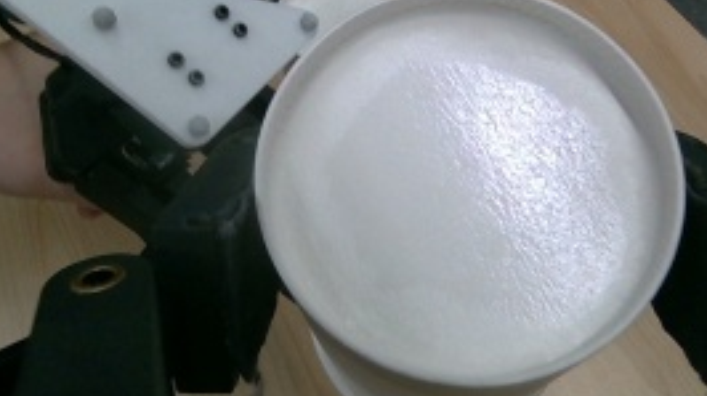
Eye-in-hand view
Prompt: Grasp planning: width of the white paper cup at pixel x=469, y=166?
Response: around 5.5 cm

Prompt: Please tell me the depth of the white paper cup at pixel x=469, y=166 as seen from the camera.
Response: around 8.0 cm

